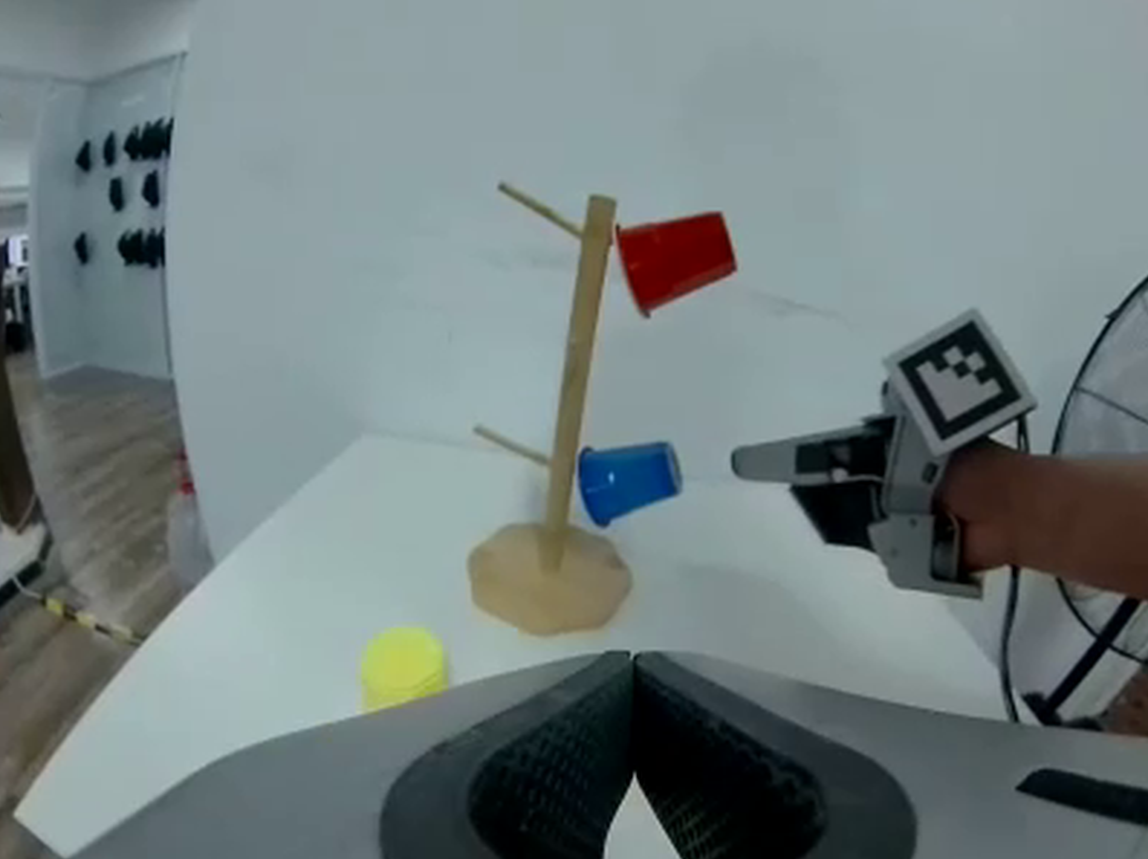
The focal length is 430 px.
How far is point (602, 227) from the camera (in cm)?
29.5
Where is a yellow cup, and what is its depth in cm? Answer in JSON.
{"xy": [400, 666], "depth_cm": 21.6}
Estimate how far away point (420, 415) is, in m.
0.624
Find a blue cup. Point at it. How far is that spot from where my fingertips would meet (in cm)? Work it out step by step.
Where the fingertips would meet: at (649, 642), depth ≈ 11.0 cm
Blue cup: at (620, 481), depth ≈ 35.7 cm
Forward = object depth − fingertip depth = 35.7 − 11.0 = 24.7 cm
Right of the fingertips ≈ -0.7 cm
Down from the fingertips ≈ -2.0 cm
Total distance = √(forward² + right² + down²) = √(24.7² + (-0.7)² + (-2.0)²) = 24.8 cm
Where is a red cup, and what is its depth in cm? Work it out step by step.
Location: (672, 258)
Opposite edges: (625, 275), (731, 245)
Apparent size = √((731 − 625)² + (275 − 245)²) = 110 px
Real size ≈ 7.7 cm
Depth = focal length × real size / apparent size = 430 × 7.7 / 110 = 30.1 cm
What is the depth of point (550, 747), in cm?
7.1
